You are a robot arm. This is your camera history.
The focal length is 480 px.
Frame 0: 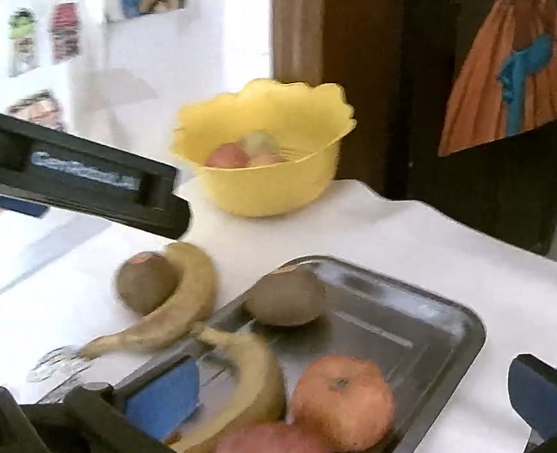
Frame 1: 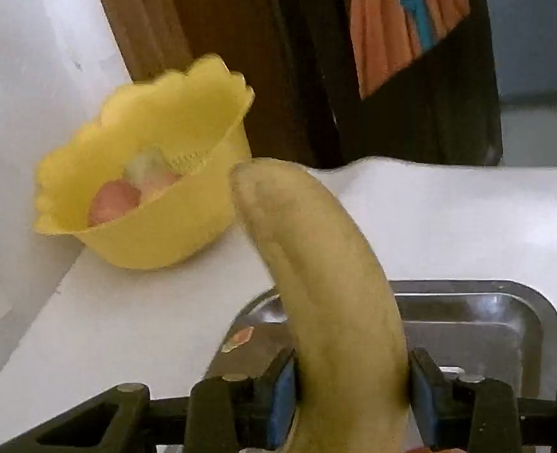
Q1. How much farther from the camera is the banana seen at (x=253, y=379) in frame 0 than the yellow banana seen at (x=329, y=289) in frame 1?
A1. 0.204 meters

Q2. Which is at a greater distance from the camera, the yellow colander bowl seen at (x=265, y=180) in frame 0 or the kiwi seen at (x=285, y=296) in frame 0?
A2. the yellow colander bowl

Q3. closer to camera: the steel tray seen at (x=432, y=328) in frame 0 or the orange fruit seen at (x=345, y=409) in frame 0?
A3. the orange fruit

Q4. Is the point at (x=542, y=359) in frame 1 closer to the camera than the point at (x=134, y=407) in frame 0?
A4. no

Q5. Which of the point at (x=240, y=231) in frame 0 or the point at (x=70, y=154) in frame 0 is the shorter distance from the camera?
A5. the point at (x=70, y=154) in frame 0

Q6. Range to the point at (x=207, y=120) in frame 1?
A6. 0.448 meters

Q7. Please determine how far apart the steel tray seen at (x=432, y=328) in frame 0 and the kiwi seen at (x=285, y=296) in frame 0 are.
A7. 0.126 meters

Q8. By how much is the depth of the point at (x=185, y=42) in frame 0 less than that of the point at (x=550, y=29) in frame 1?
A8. 0.824 meters

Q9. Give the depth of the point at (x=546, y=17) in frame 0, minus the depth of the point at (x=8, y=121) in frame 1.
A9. 0.504 meters

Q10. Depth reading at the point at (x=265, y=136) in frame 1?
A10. 0.616 meters

